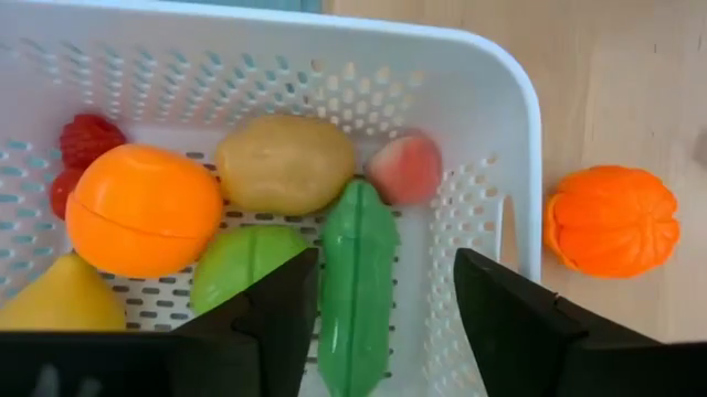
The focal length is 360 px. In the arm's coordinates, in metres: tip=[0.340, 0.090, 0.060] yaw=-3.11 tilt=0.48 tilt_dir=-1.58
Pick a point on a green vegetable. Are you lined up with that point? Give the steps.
Green vegetable: at (246, 253)
Where the gripper would land: (380, 260)
Gap right in the image ≈ -0.051 m
Gap up in the image ≈ 0.003 m
Image right, in the arm's axes = (cos(yaw), sin(yaw)) = (cos(-3.11), sin(-3.11)) = (-1.000, -0.032)
Image up, in the arm's axes = (-sin(yaw), cos(yaw)) = (0.032, -1.000)
Move = gap right · image right + gap up · image up = -0.051 · (-1.000, -0.032) + 0.003 · (0.032, -1.000) = (0.051, -0.001) m
New position = tip + move = (0.340, 0.090) + (0.051, -0.001) = (0.391, 0.089) m
Length of the move = √(0.051² + (-0.001)²) = 0.051 m
Lined up (within 0.02 m)? 0.051 ≥ 0.02, so no
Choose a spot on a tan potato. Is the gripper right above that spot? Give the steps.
Tan potato: at (285, 160)
Where the gripper would land: (380, 260)
Gap right in the image ≈ -0.038 m
Gap up in the image ≈ 0.038 m
Image right, in the arm's axes = (cos(yaw), sin(yaw)) = (cos(-3.11), sin(-3.11)) = (-1.000, -0.032)
Image up, in the arm's axes = (-sin(yaw), cos(yaw)) = (0.032, -1.000)
Move = gap right · image right + gap up · image up = -0.038 · (-1.000, -0.032) + 0.038 · (0.032, -1.000) = (0.039, -0.037) m
New position = tip + move = (0.340, 0.090) + (0.039, -0.037) = (0.379, 0.053) m
Length of the move = √(0.039² + (-0.037)²) = 0.054 m
Lined up (within 0.02 m)? 0.054 ≥ 0.02, so no
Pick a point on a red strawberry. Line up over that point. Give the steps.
Red strawberry: at (92, 136)
Where the gripper would land: (380, 260)
Gap right in the image ≈ -0.125 m
Gap up in the image ≈ 0.053 m
Image right, in the arm's axes = (cos(yaw), sin(yaw)) = (cos(-3.11), sin(-3.11)) = (-1.000, -0.032)
Image up, in the arm's axes = (-sin(yaw), cos(yaw)) = (0.032, -1.000)
Move = gap right · image right + gap up · image up = -0.125 · (-1.000, -0.032) + 0.053 · (0.032, -1.000) = (0.127, -0.049) m
New position = tip + move = (0.340, 0.090) + (0.127, -0.049) = (0.467, 0.041) m
Length of the move = √(0.127² + (-0.049)²) = 0.136 m
Lined up before moving (within 0.02 m)? 0.136 ≥ 0.02, so no
